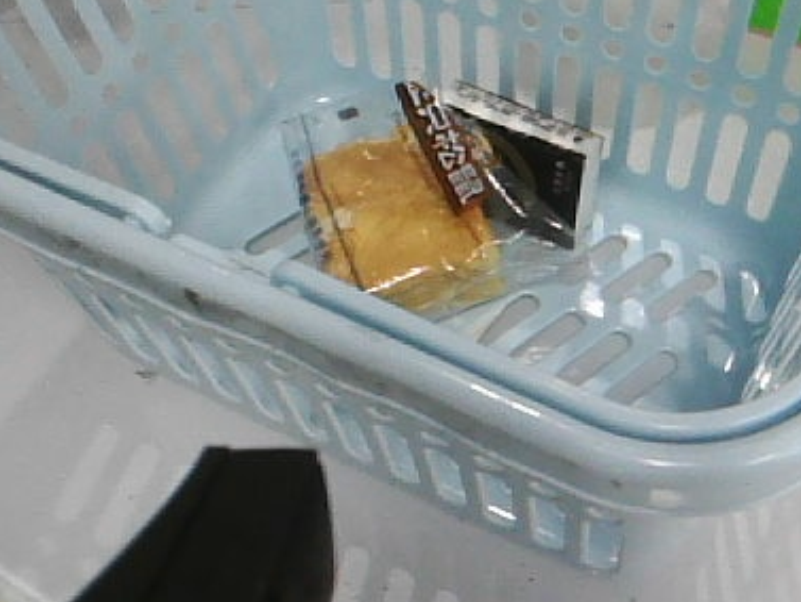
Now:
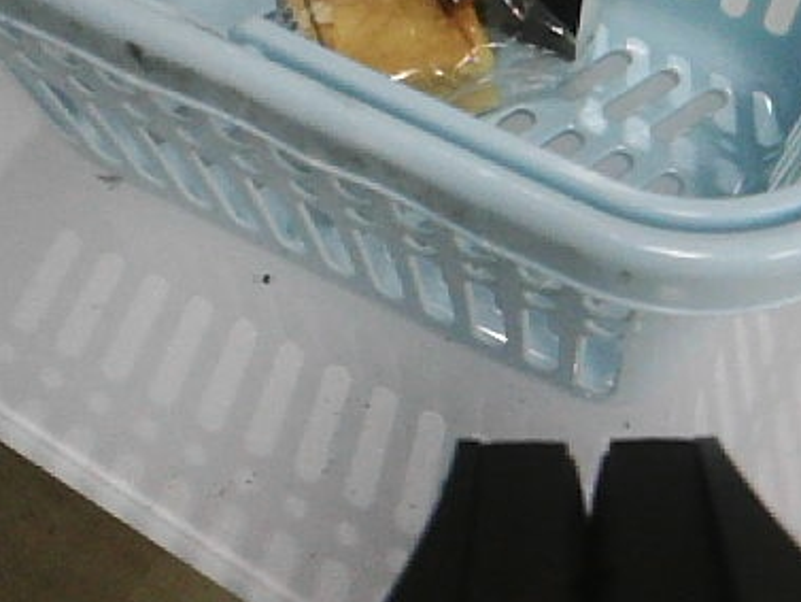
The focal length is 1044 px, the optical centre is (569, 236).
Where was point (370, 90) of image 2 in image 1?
[395, 326]
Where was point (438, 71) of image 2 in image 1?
[449, 266]
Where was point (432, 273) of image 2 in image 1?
[446, 462]
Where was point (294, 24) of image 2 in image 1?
[319, 230]
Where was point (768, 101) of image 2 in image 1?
[753, 280]
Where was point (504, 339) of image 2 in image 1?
[513, 518]
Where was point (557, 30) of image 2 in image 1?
[556, 225]
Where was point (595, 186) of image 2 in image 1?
[589, 405]
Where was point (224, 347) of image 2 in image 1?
hidden
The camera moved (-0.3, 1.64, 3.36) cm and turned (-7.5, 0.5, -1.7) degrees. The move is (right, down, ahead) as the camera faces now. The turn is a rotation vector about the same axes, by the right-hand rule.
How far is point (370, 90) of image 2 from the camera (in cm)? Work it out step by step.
In image 1: (395, 326)
Lens distortion: small
Corrected for the turn = (395, 326) rotated by (7.5, -0.5, 1.7) degrees = (385, 184)
Shift in y = 184 − 90 = 94 px
Pixels from centre = 184 − 236 = -52 px
Depth = (focal length × move down − pixels from centre × move ahead) ÷ shift = (1044 × 1.64 − (-52) × 3.36) ÷ 94 = (1712.16 − (-174.72)) ÷ 94 = 1886.88 ÷ 94 = 20.1 cm
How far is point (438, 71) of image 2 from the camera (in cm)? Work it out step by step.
In image 1: (449, 266)
Lens distortion: small
Corrected for the turn = (449, 266) rotated by (7.5, -0.5, 1.7) degrees = (440, 125)
Shift in y = 125 − 71 = 54 px
Pixels from centre = 125 − 236 = -111 px
Depth = (focal length × move down − pixels from centre × move ahead) ÷ shift = (1044 × 1.64 − (-111) × 3.36) ÷ 54 = (1712.16 − (-372.96)) ÷ 54 = 2085.12 ÷ 54 = 38.6 cm
